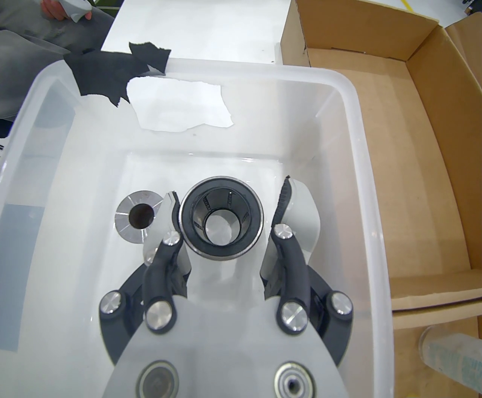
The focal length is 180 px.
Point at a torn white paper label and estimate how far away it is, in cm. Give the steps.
Pixel: (177, 107)
Edges: (131, 104), (224, 104)
Size in pixels = 224 - 131 = 93 px
Physical size ~ 7.1 cm
Distance from the camera = focal length * physical size / size in pixels = 180 * 7.1 / 93 = 13.7 cm
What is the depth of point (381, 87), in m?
0.23
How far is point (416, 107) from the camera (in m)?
0.23
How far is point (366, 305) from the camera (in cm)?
7.9
